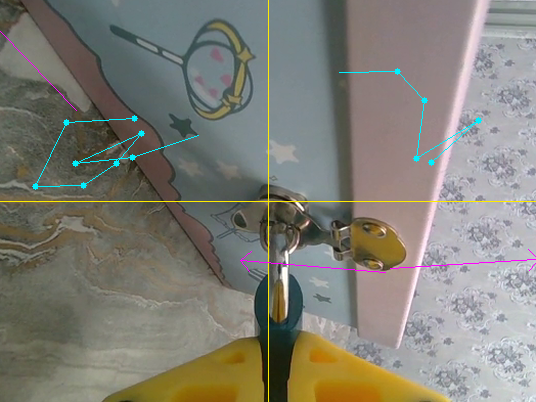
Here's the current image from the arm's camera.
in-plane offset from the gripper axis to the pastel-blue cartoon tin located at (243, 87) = left 0.2 in; up 2.4 in
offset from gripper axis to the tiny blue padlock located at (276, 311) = right 0.0 in; up 0.6 in
